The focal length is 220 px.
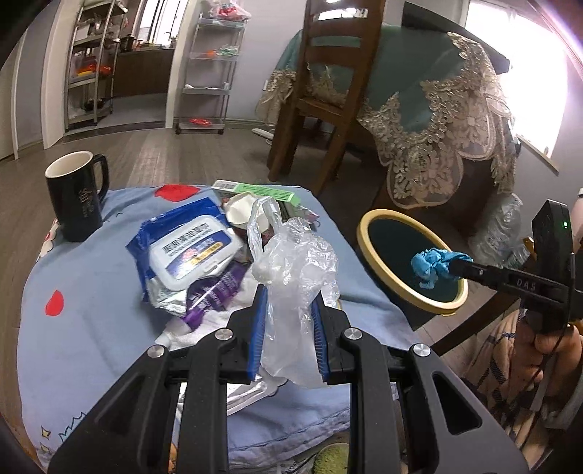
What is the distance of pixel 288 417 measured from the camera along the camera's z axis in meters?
0.153

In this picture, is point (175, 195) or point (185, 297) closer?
point (185, 297)

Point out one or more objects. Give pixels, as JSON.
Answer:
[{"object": "clear bag", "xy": [295, 276]}, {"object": "blue cloth", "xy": [91, 309]}]

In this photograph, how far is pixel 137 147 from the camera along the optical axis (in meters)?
1.006

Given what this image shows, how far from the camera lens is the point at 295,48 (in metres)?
0.689

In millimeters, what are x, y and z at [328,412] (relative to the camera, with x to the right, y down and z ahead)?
(37, 164, 162)

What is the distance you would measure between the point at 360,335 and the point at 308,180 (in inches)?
43.25

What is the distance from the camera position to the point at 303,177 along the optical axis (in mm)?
1134

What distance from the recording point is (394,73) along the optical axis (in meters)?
0.408

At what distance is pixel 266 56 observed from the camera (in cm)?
125.1

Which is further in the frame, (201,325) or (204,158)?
(204,158)

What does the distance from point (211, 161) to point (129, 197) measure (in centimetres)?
80.9

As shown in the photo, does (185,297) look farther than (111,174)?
No

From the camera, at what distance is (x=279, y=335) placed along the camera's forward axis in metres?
0.121

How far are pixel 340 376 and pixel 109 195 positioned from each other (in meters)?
0.414

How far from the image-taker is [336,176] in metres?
1.253

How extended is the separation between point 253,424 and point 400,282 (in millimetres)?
259

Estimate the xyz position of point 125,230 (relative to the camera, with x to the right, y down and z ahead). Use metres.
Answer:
(-0.239, -0.012, 0.265)
